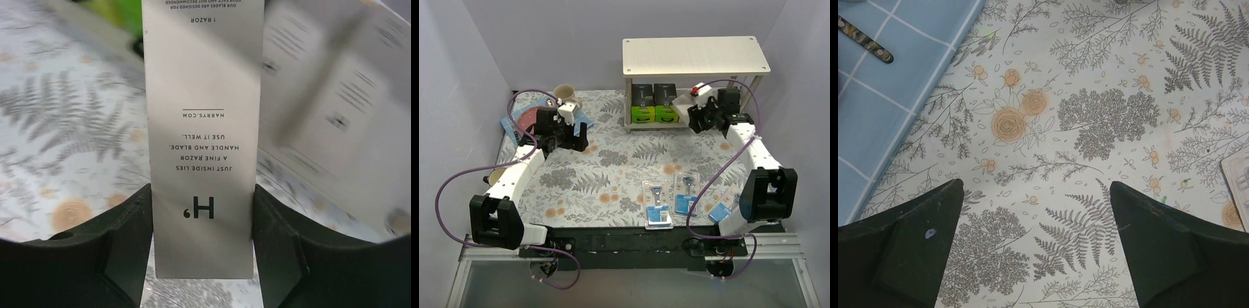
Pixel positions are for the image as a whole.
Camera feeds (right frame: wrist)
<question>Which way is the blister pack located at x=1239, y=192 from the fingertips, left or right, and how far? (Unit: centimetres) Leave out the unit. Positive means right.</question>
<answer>27.2</answer>
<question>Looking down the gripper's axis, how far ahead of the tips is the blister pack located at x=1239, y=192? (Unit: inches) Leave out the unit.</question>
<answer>3.8</answer>
